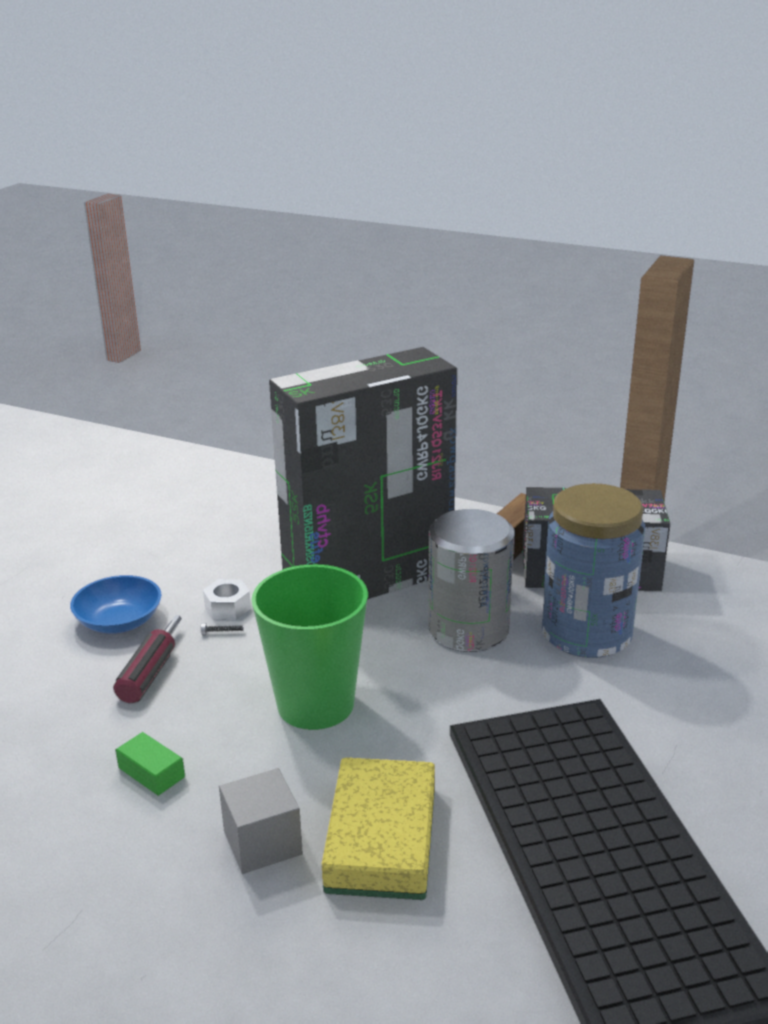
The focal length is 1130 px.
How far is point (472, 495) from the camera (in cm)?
323.3
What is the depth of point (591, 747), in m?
0.868
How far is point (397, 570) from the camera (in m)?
1.082
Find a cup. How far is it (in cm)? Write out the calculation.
Location: (314, 653)
Edge pixels: (309, 565), (309, 729)
Apparent size = 729 - 565 = 164 px
Physical size ≈ 13.3 cm
Distance from the camera = focal length · physical size / apparent size = 1130 · 13.3 / 164 = 91.6 cm
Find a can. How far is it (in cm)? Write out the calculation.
Location: (470, 579)
Edge pixels: (470, 651), (471, 509)
Apparent size = √((471 - 470)² + (651 - 509)²) = 142 px
Physical size ≈ 12.6 cm
Distance from the camera = focal length · physical size / apparent size = 1130 · 12.6 / 142 = 100.3 cm
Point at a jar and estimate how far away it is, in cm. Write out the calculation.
Location: (592, 569)
Edge pixels: (587, 657), (599, 483)
Apparent size = √((599 - 587)² + (657 - 483)²) = 174 px
Physical size ≈ 15.3 cm
Distance from the camera = focal length · physical size / apparent size = 1130 · 15.3 / 174 = 99.4 cm
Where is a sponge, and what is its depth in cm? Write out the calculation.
Location: (380, 829)
Edge pixels: (329, 824), (431, 832)
Apparent size = √((431 - 329)² + (832 - 824)²) = 102 px
Physical size ≈ 7.1 cm
Distance from the camera = focal length · physical size / apparent size = 1130 · 7.1 / 102 = 78.7 cm
